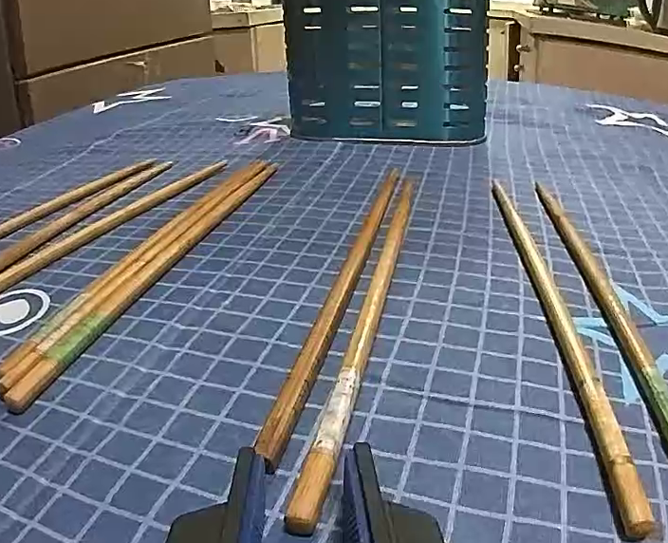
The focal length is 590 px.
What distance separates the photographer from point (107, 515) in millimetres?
118

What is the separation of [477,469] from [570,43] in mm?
1529

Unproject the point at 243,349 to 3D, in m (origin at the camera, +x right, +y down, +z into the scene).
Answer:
(-0.028, 0.024, 0.181)

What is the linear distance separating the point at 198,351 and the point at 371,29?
0.28 meters

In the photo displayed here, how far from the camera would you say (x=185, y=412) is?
0.502ft

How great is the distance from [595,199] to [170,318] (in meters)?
0.23

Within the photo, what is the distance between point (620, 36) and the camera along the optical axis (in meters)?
1.33

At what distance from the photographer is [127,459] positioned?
13.6 centimetres

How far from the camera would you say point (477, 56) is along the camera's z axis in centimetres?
38.7

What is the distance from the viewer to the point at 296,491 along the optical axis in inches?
4.85

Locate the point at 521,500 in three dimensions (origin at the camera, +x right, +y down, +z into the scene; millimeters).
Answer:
(43, 51, 121)

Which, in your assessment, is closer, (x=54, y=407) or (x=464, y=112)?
(x=54, y=407)

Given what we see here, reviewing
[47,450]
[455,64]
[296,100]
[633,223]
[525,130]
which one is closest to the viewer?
[47,450]

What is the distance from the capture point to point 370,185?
1.060 ft

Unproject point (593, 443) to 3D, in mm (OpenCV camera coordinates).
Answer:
(68, 43, 137)

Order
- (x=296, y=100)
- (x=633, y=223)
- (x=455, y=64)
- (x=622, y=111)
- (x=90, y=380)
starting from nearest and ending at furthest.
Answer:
(x=90, y=380) < (x=633, y=223) < (x=455, y=64) < (x=296, y=100) < (x=622, y=111)

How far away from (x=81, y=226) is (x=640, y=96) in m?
1.53

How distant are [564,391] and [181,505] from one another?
0.357ft

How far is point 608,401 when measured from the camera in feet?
0.47

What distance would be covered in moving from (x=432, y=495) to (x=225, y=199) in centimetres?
20.5

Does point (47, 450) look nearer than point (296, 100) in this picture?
Yes

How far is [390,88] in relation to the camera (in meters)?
0.40

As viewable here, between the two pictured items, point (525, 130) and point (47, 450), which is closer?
point (47, 450)
